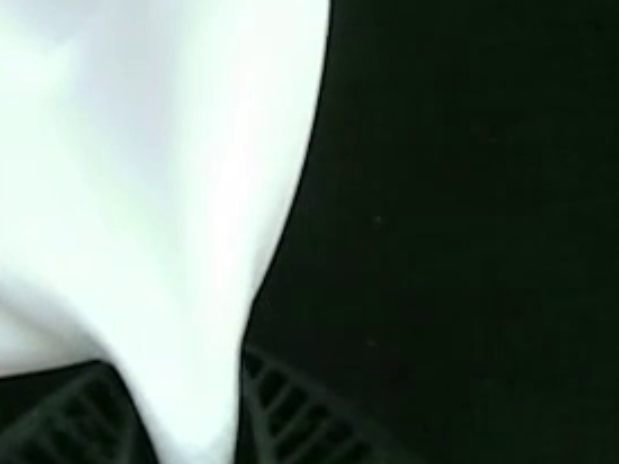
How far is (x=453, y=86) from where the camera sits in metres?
0.210

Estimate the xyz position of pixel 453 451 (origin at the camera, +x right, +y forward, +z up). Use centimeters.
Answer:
(3.1, 22.0, -4.7)

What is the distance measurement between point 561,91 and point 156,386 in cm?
12.5

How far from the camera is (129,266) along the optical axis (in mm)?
137

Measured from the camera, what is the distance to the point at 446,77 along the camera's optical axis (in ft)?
0.687

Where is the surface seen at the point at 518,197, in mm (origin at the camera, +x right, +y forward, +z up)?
(44, 215, 7)

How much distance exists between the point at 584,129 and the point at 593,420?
63 mm

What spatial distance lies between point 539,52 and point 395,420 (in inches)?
3.25

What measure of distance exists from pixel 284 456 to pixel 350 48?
0.381ft

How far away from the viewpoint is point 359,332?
0.213 metres

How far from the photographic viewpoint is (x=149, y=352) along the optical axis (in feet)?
0.417

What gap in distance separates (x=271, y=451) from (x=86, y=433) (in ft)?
0.066

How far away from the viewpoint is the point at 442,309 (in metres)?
0.215

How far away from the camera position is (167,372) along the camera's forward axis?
0.125 m

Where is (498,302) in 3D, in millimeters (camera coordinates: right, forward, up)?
(40, 217, -15)

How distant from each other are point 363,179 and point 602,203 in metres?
0.052

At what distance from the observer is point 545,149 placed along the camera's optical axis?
0.214 metres

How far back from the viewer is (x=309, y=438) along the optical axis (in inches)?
4.33
